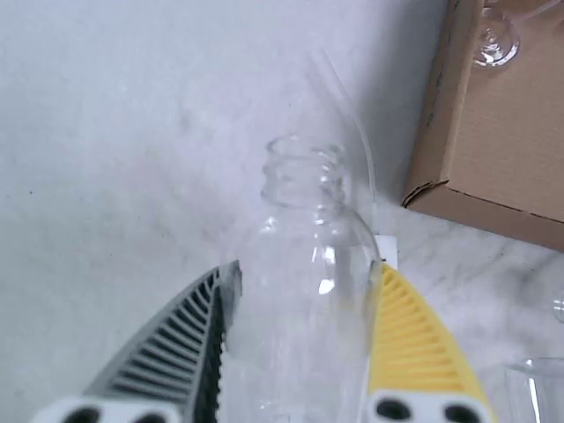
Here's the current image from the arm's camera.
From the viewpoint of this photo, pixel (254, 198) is 21.6 cm away.
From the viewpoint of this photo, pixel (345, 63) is 23.5 cm away.
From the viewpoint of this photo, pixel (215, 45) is 23.6 cm away.
